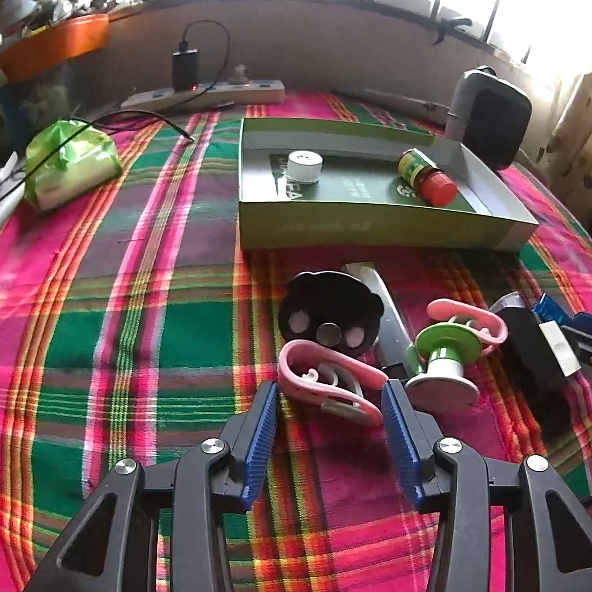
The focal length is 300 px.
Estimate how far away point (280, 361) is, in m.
0.118
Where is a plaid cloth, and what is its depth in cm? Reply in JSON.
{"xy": [115, 325], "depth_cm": 13.0}
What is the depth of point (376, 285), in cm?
16.4
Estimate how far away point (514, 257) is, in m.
0.226
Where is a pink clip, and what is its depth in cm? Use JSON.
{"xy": [300, 356], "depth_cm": 12.4}
